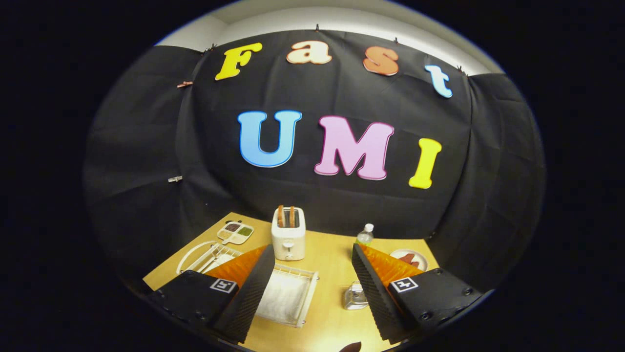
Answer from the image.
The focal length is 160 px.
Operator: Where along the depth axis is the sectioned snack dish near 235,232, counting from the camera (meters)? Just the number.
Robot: 0.636
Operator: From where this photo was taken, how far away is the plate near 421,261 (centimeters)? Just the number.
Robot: 51.1
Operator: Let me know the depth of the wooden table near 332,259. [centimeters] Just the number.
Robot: 57.4
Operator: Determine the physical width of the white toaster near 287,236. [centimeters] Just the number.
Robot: 11.6
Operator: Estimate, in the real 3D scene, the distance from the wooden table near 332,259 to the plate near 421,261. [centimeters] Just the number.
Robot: 40.7
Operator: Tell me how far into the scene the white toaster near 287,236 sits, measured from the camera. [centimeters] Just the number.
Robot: 50.1
